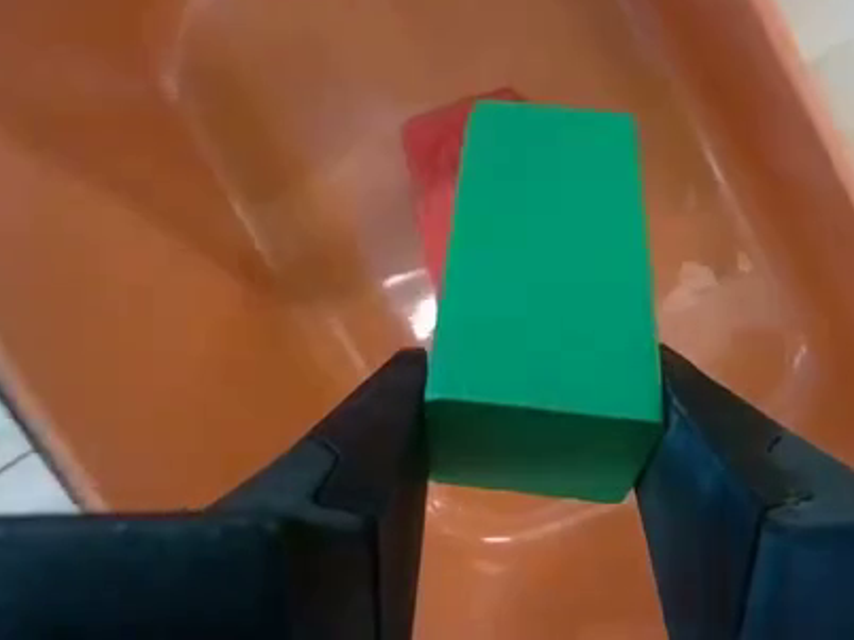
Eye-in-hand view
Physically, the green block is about 6.3 cm in length.
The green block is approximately 2.8 cm in width.
